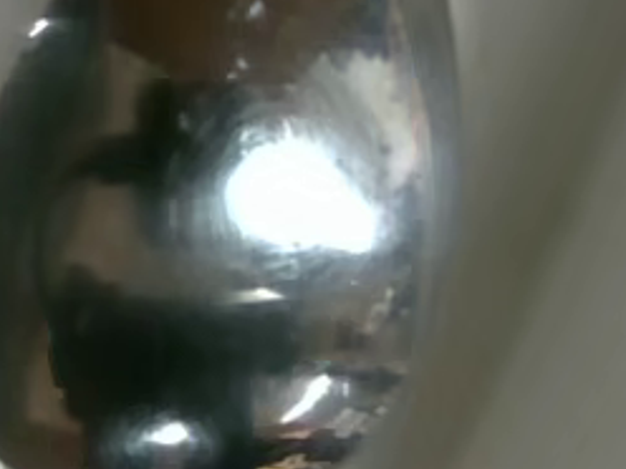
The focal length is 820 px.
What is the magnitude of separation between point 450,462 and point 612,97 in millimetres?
58

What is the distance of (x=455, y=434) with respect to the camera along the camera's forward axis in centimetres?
12.7

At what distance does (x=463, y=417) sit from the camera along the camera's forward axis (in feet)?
0.412

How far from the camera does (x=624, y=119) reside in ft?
0.349

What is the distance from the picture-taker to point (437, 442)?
128 mm

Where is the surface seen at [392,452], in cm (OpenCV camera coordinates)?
(1.2, 3.4, 13.1)

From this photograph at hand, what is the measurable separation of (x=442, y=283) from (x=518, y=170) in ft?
0.060

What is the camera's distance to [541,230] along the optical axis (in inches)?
4.46

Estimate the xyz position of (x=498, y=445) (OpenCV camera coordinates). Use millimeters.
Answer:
(27, 31, 126)

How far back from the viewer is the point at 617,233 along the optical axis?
0.111 metres

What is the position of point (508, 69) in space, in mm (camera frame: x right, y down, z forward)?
(23, -20, 107)

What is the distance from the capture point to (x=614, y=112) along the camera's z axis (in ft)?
0.349

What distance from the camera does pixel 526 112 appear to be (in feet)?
0.355

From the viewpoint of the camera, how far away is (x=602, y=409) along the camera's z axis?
4.76 inches
